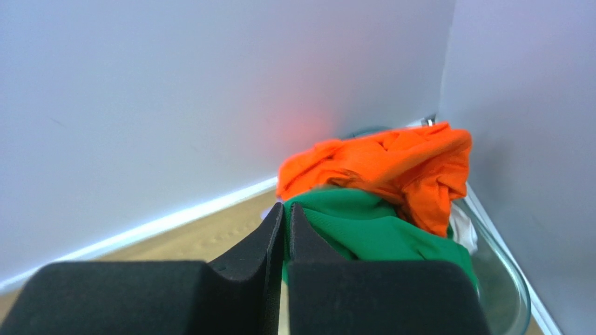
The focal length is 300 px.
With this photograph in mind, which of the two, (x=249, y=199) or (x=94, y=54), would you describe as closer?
(x=94, y=54)

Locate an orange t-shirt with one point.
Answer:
[392, 164]

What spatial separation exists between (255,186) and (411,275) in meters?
0.626

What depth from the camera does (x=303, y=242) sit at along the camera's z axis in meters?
0.093

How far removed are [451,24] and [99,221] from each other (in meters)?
0.734

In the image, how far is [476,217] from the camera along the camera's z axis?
19.59 inches

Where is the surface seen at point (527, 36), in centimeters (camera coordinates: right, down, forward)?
(24.9, -14.4, 32.5)

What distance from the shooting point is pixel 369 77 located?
18.68 inches

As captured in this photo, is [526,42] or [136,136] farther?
[136,136]

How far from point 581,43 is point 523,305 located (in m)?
0.346

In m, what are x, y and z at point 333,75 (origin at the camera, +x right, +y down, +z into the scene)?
(0.052, -0.140, 0.451)

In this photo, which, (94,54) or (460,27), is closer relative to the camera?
(94,54)

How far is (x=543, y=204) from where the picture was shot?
0.371 metres

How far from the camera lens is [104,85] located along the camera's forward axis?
360mm

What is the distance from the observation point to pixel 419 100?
0.560 m

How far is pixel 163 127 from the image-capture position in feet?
1.456

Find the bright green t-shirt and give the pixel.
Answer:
(370, 230)

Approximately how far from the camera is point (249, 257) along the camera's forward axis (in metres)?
0.082

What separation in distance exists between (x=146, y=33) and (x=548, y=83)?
1.407ft
